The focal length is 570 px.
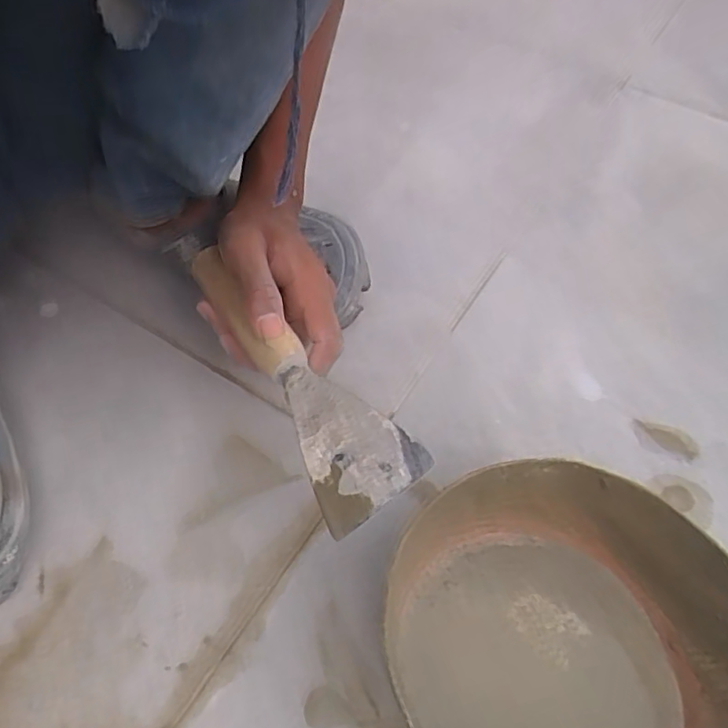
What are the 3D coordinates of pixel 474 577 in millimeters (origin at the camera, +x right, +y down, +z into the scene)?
(65, 133, 358)

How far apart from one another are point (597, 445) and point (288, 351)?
239mm

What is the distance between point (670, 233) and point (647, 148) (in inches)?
5.34

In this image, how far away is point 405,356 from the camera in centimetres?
45.6

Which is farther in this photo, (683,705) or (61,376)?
(61,376)

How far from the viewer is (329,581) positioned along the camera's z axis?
342 mm

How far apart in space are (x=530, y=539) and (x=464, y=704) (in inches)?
4.33

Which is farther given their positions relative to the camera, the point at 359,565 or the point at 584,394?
the point at 584,394

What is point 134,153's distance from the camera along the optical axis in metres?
0.331

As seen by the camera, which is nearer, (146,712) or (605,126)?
(146,712)

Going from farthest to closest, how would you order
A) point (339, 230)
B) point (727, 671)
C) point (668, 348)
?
1. point (668, 348)
2. point (339, 230)
3. point (727, 671)

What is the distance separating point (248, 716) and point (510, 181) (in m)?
0.512

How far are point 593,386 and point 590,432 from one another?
1.66 inches

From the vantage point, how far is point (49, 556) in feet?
1.047

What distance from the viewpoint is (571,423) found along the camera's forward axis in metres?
0.449

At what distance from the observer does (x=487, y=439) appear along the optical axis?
423 millimetres

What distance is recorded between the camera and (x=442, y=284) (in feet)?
1.657

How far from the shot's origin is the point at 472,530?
362 mm

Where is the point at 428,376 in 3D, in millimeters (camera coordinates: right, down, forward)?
(44, 12, 449)

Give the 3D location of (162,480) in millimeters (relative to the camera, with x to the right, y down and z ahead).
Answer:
(-136, 79, 361)

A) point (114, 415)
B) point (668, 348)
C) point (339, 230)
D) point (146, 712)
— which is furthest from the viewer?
point (668, 348)

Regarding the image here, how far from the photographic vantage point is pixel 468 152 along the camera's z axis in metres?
0.618

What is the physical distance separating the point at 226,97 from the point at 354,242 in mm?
186
